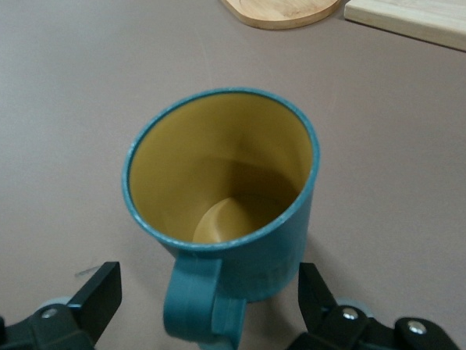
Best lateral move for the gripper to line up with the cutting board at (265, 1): right.
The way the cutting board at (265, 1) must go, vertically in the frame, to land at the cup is down.
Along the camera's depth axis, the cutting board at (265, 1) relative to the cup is farther.
